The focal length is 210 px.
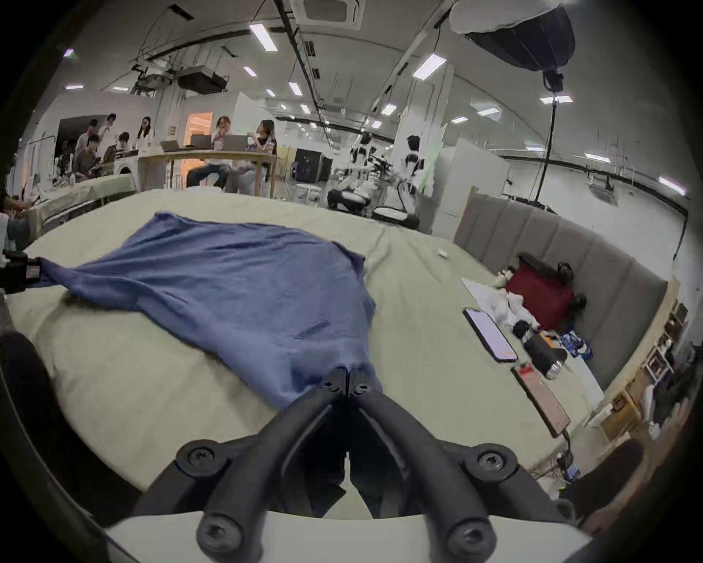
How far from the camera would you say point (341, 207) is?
3.598 meters

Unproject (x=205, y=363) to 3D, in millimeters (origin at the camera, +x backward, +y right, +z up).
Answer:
(-180, -158, -88)

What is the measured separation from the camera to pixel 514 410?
0.674 ft

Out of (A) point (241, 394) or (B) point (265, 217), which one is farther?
(B) point (265, 217)

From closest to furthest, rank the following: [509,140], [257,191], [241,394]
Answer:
1. [241,394]
2. [257,191]
3. [509,140]

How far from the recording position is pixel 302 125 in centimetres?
675.1

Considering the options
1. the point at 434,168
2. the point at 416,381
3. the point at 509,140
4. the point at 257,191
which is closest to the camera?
the point at 416,381

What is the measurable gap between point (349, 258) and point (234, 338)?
0.987ft

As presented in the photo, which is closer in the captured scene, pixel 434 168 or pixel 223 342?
pixel 223 342

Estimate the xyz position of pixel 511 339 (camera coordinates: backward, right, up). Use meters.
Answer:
(-0.373, 0.364, -0.130)

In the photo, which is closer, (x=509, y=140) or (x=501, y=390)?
(x=501, y=390)

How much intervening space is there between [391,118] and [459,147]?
6.053 meters

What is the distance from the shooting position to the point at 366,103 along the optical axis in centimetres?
627.1

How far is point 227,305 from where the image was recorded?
0.244 m

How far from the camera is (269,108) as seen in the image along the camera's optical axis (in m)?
6.017

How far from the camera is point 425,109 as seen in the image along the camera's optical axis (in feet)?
13.813

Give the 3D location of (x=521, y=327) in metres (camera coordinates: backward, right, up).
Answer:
(-0.393, 0.416, -0.111)

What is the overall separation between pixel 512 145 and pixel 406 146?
488.2cm

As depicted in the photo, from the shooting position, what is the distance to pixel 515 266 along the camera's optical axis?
2.209ft

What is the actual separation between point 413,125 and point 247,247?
20.309 ft

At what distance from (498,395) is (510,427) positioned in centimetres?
5.8

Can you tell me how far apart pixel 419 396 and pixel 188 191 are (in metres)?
1.387

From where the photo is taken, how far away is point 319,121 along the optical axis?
21.973 feet
